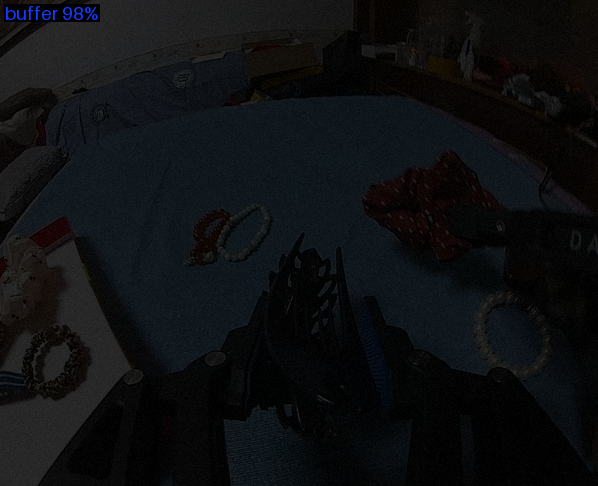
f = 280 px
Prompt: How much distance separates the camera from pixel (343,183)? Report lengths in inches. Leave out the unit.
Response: 12.0

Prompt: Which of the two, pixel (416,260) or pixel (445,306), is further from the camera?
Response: pixel (416,260)

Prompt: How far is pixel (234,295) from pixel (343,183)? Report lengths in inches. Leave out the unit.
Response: 7.0

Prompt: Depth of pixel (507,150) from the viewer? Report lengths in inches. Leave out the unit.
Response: 15.3

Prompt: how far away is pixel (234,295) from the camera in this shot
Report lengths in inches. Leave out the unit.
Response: 7.6

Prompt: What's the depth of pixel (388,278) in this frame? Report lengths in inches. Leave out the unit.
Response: 7.9

